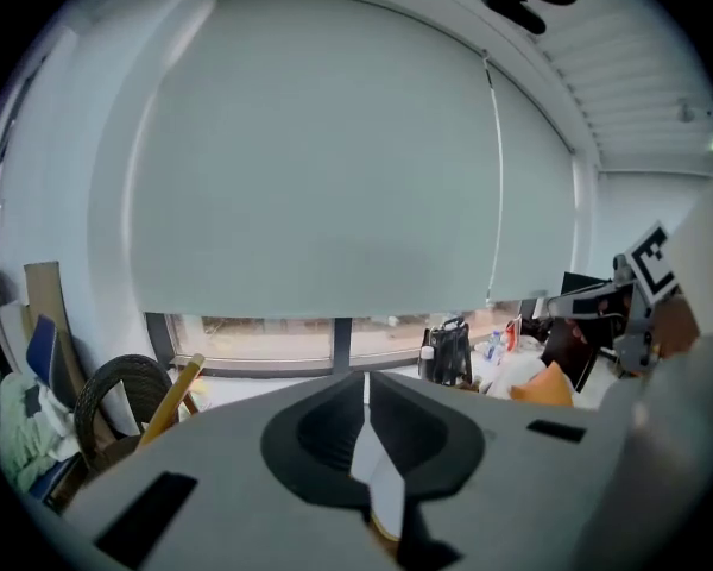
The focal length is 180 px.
which farther the surface at (420,126) vs the surface at (247,347):
The surface at (247,347)
nearer the camera, the surface at (441,296) or the surface at (298,256):
The surface at (298,256)
the surface at (422,318)/the surface at (440,249) farther from lens:
The surface at (422,318)
depth of the surface at (504,395):
25.2 inches
point-to-point distance the surface at (441,296)–the surface at (298,256):
26.0 inches
Euclidean distance the surface at (440,249) to the surface at (504,395):
31.3 inches
